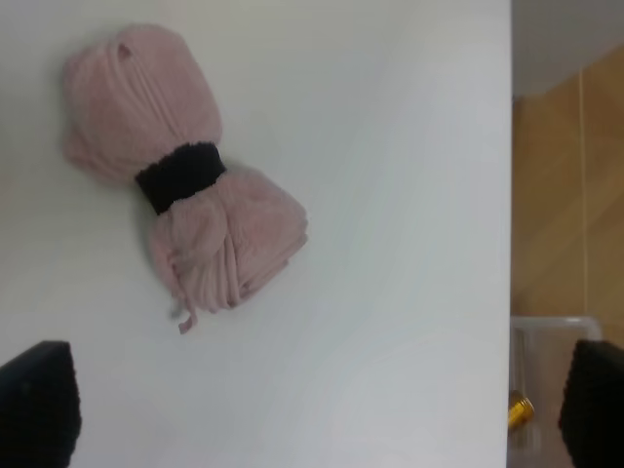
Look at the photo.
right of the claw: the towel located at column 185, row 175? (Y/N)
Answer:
N
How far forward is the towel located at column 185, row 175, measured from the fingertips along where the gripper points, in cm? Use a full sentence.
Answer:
Ignoring sideways offset, the towel located at column 185, row 175 is ahead of the fingertips along the tool axis by 25.3 cm.
